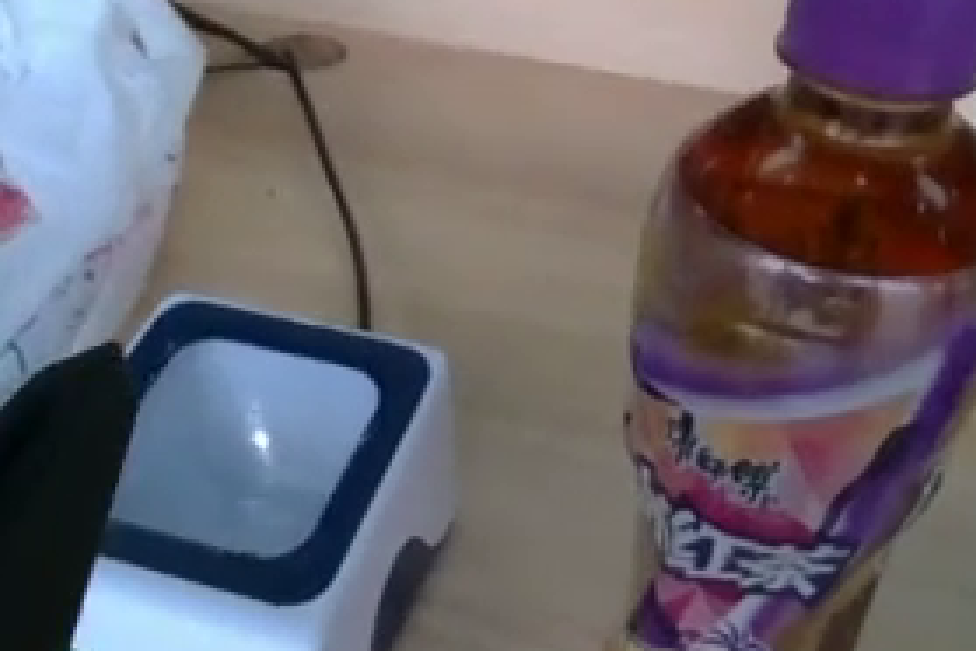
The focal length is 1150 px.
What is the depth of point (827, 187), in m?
0.171
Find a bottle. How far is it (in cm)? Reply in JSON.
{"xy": [834, 229], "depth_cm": 16.9}
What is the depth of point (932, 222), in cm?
17.0
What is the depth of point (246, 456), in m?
0.294
